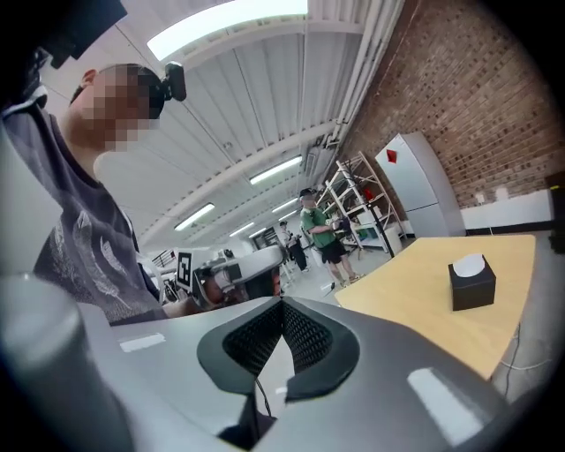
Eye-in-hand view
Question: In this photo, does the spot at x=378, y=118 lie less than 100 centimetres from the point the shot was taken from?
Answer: no

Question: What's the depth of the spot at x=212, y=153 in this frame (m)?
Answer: approximately 1.808 metres

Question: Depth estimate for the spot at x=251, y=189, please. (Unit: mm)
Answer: approximately 3530 millimetres

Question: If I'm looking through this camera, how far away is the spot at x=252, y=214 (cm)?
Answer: approximately 450.7 centimetres

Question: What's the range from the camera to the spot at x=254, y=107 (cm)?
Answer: approximately 140.6 centimetres

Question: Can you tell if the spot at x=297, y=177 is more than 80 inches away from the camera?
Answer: yes

